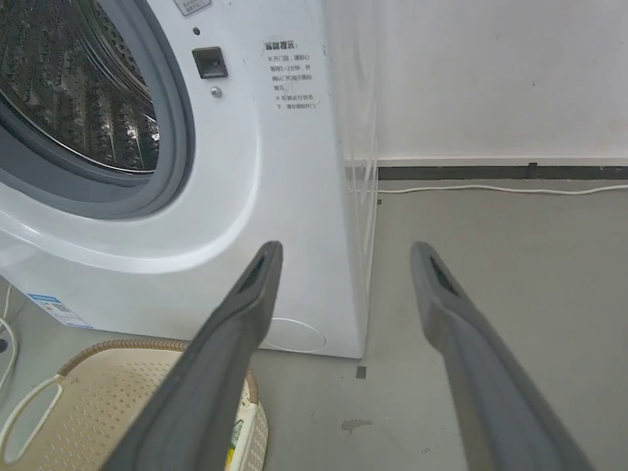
[request] Guess how far the surface at [251, 173] is from the lens. Give it in mm.
[reply] Approximately 310 millimetres
[request] Guess how far the surface at [272, 23] is from the lens. Give it in mm.
[reply] Approximately 203 millimetres
[request] Guess how far the surface at [505, 209] is from the lens. Give it in mm.
[reply] Approximately 738 millimetres
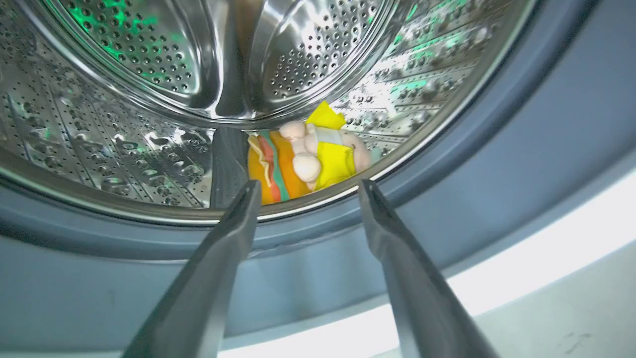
[request] Guess how far the grey gasket at [497, 148] is from the lens. Give it in mm.
[reply] Approximately 145 millimetres
[request] Guess how far the surface at [457, 109] is from the lens. Give it in mm.
[reply] Approximately 172 millimetres
[request] Guess how far the surface at [562, 59] is from the lens. Give it in mm.
[reply] Approximately 112 millimetres
